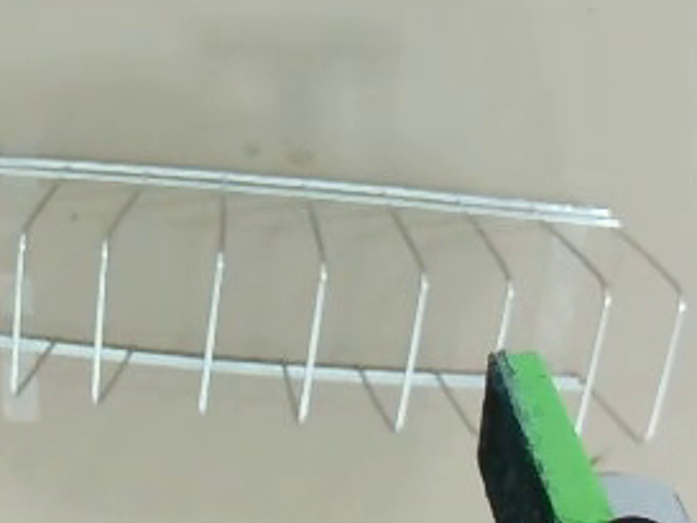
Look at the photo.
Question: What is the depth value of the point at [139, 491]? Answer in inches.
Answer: The depth of the point at [139, 491] is 18.0 in.

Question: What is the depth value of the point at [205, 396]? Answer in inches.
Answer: The depth of the point at [205, 396] is 17.3 in.

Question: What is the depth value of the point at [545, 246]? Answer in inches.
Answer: The depth of the point at [545, 246] is 17.4 in.

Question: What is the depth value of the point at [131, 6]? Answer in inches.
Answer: The depth of the point at [131, 6] is 15.6 in.

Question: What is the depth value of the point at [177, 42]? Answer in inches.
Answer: The depth of the point at [177, 42] is 15.9 in.

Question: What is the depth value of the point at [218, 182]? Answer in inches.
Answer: The depth of the point at [218, 182] is 16.4 in.

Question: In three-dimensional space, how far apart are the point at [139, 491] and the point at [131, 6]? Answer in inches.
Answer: The Euclidean distance from the point at [139, 491] to the point at [131, 6] measures 9.5 in.

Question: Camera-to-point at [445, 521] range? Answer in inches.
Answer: Relative to the camera, the point at [445, 521] sits at a depth of 18.7 in.

